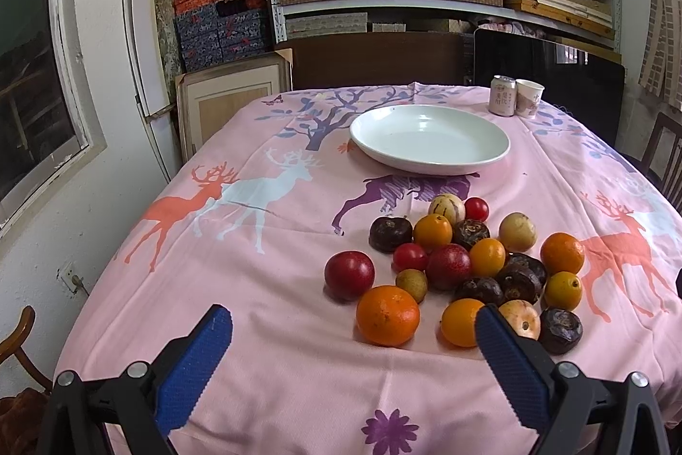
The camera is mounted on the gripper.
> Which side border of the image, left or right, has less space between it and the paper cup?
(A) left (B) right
(B) right
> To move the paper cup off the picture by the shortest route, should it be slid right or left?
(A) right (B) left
(A) right
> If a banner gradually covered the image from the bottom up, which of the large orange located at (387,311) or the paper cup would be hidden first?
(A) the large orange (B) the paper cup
(A) the large orange
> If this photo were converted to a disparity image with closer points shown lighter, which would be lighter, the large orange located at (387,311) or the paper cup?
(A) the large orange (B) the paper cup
(A) the large orange
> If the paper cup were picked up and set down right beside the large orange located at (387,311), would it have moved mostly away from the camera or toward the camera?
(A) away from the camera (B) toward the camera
(B) toward the camera
